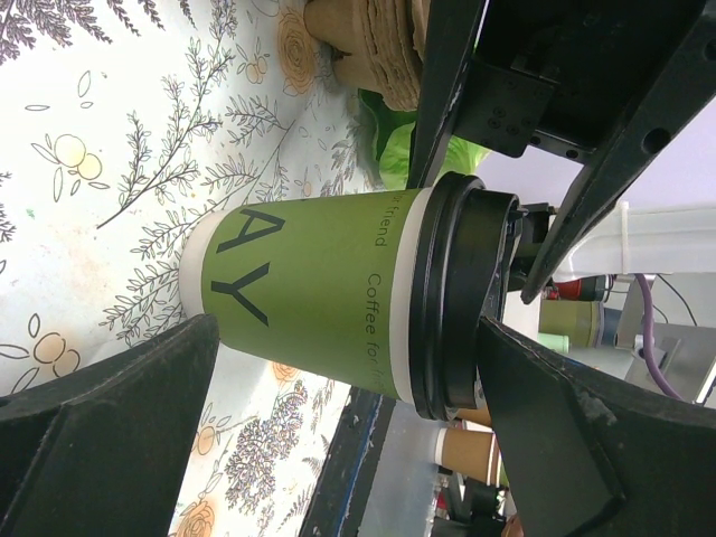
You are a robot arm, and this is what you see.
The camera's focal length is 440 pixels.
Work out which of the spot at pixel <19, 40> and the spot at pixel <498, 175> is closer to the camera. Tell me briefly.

Looks like the spot at pixel <19, 40>.

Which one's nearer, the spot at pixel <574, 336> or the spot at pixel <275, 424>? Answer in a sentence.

The spot at pixel <275, 424> is nearer the lens.

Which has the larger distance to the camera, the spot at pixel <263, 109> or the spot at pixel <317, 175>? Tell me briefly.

The spot at pixel <317, 175>, I'd say.

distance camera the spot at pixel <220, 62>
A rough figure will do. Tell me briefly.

Roughly 8 inches.

